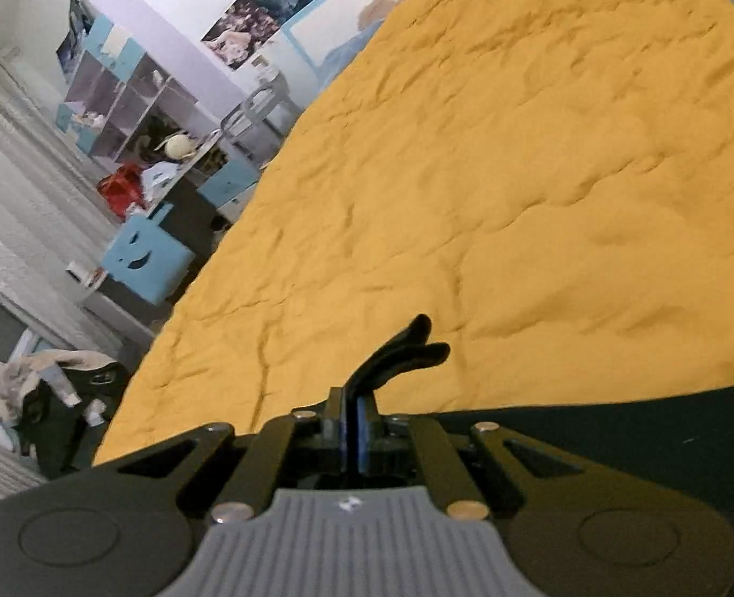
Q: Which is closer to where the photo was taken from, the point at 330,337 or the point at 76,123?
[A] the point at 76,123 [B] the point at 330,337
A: [B] the point at 330,337
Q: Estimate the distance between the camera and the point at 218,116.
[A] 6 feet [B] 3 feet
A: [A] 6 feet
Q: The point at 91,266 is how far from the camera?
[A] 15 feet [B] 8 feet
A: [B] 8 feet
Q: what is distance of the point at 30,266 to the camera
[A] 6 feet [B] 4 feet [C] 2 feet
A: [A] 6 feet
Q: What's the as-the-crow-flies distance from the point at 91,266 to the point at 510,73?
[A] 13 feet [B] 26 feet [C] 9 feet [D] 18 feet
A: [C] 9 feet
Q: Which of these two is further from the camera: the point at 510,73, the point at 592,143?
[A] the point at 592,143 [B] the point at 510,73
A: [B] the point at 510,73
